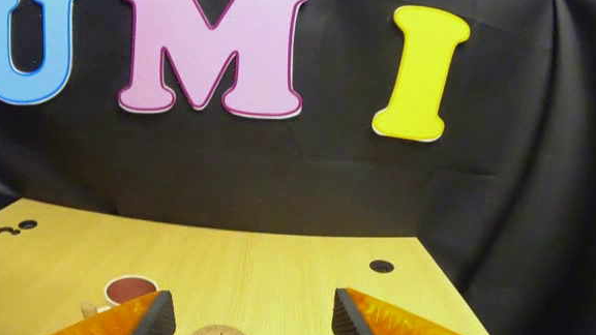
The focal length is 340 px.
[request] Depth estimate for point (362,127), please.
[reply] 65.5 centimetres.
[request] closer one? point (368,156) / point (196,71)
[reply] Point (196,71).
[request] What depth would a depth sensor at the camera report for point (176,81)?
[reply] 57.9 centimetres.
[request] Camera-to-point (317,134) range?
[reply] 65.4 centimetres.
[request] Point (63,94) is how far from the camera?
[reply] 55.3 centimetres.
